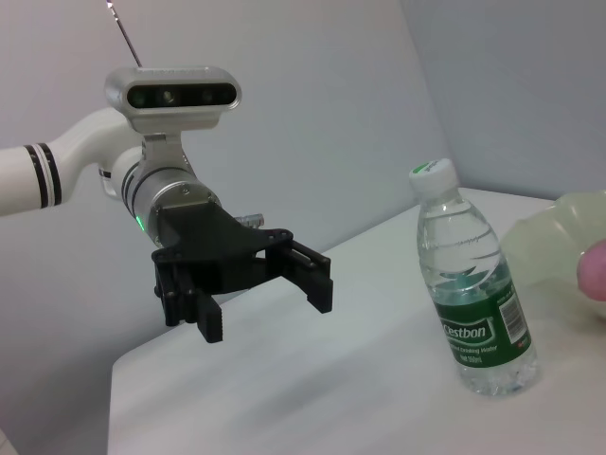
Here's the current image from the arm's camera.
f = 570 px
Between point 353,196 and point 118,38, the more distant from the lens is point 353,196.
The range from the camera to point 224,139 is 33 inches.
Point 552,237 lies at roughly 22 inches from the camera.
Between point 56,301 and point 281,417, the one closer to the camera is point 281,417.
The estimated distance from point 552,237 to point 118,38 is 23 inches.
The distance between the lens and point 163,326 is 34 inches.
The segment joining point 353,196 and point 224,139 has a length of 9 inches.
Straight-line distance, point 163,326 to point 281,417: 15 inches.
